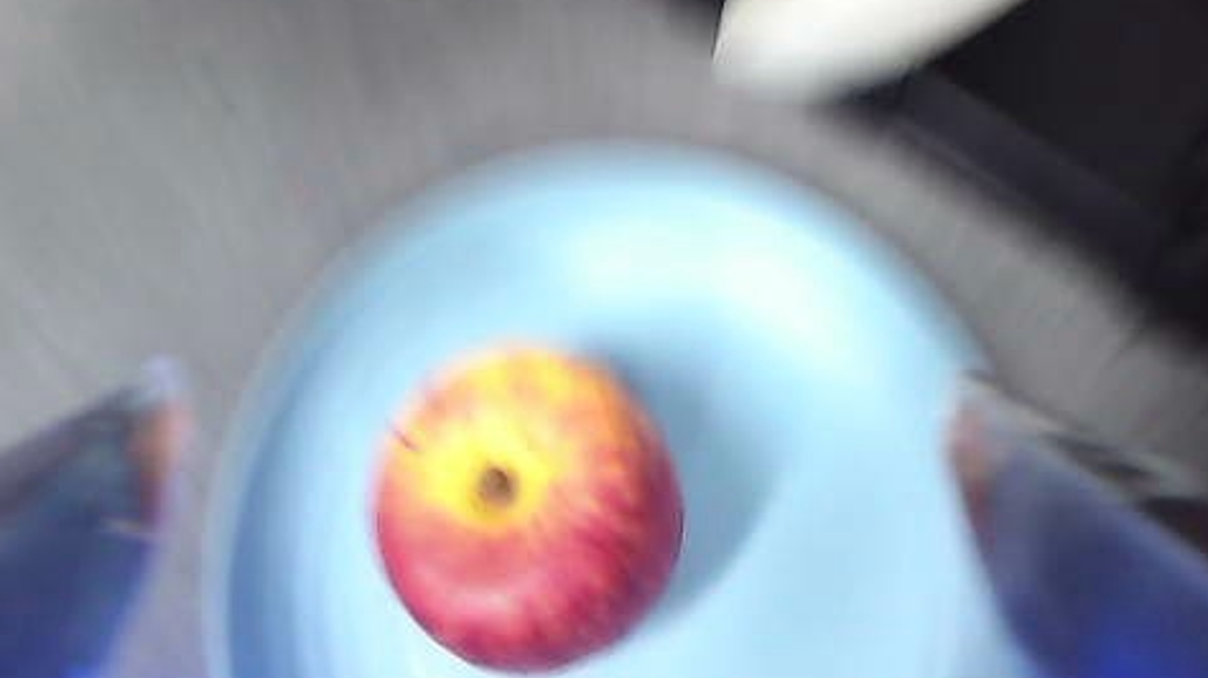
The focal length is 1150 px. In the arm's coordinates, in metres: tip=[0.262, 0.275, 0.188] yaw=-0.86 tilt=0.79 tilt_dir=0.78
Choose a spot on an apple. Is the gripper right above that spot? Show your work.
Apple: at (528, 505)
Where the gripper would land: (598, 530)
Offset right in the image ≈ -0.015 m
Offset up in the image ≈ 0.005 m
Image right, in the arm's axes = (cos(yaw), sin(yaw)) = (cos(-0.86), sin(-0.86)) = (0.652, -0.758)
Image up, in the arm's axes = (-sin(yaw), cos(yaw)) = (0.758, 0.652)
Move = offset right × image right + offset up × image up = -0.015 × (0.652, -0.758) + 0.005 × (0.758, 0.652) = (-0.006, 0.015) m
Target = tip + move = (0.262, 0.275) + (-0.006, 0.015) = (0.256, 0.290) m
Length of the move = √((-0.006)² + 0.015²) = 0.016 m
Lined up (within 0.02 m)? 0.016 < 0.02, so yes
